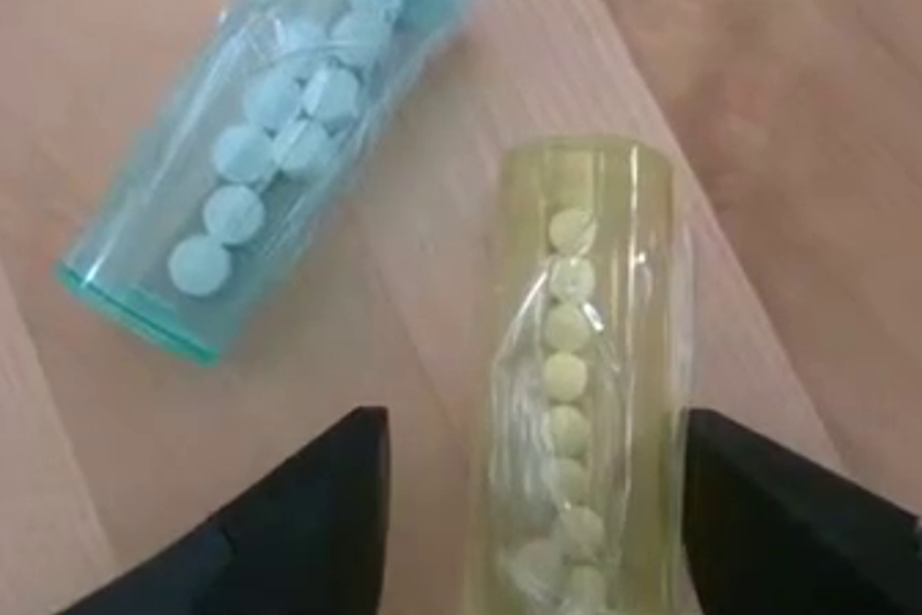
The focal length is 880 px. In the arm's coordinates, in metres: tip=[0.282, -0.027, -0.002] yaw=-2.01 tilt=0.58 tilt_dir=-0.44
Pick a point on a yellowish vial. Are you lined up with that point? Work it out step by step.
Yellowish vial: pixel (563, 465)
Going straight down, the gripper lands at: (545, 461)
Offset right in the picture ≈ 0.002 m
Offset up in the picture ≈ 0.000 m
Picture right, in the arm's axes = (cos(yaw), sin(yaw)) = (cos(-2.01), sin(-2.01)) = (-0.425, -0.905)
Picture up, in the arm's axes = (-sin(yaw), cos(yaw)) = (0.905, -0.425)
Move = offset right * picture right + offset up * picture up = 0.002 * (-0.425, -0.905) + 0.000 * (0.905, -0.425) = (-0.001, -0.002) m
Goal = tip + move = (0.282, -0.027) + (-0.001, -0.002) = (0.281, -0.029) m
Length of the move = sqrt((-0.001)^2 + (-0.002)^2) = 0.002 m
Lined up (within 0.02 m)? 0.002 < 0.02, so yes
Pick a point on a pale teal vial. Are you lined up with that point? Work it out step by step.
Pale teal vial: pixel (270, 102)
Going straight down, the gripper lands at: (545, 461)
Offset right in the picture ≈ -0.033 m
Offset up in the picture ≈ 0.041 m
Picture right, in the arm's axes = (cos(yaw), sin(yaw)) = (cos(-2.01), sin(-2.01)) = (-0.425, -0.905)
Picture up, in the arm's axes = (-sin(yaw), cos(yaw)) = (0.905, -0.425)
Move = offset right * picture right + offset up * picture up = -0.033 * (-0.425, -0.905) + 0.041 * (0.905, -0.425) = (0.051, 0.012) m
Goal = tip + move = (0.282, -0.027) + (0.051, 0.012) = (0.333, -0.015) m
Length of the move = sqrt(0.051^2 + 0.012^2) = 0.052 m
Lined up (within 0.02 m)? 0.052 >= 0.02, so no
